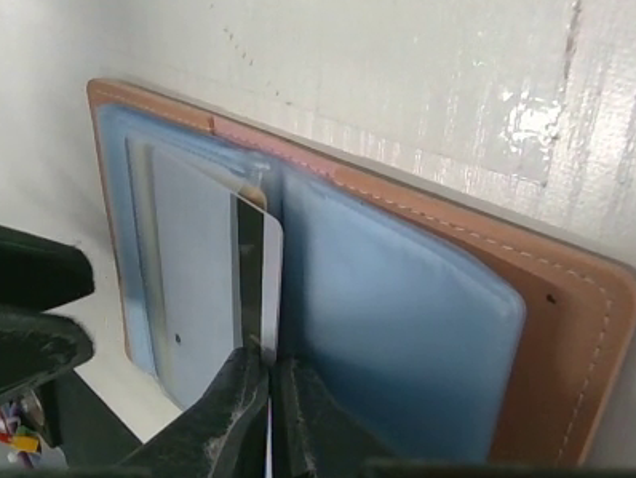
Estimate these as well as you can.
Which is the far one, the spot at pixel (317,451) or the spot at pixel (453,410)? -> the spot at pixel (453,410)
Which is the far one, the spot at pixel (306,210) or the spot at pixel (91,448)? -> the spot at pixel (91,448)
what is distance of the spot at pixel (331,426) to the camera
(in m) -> about 0.093 metres
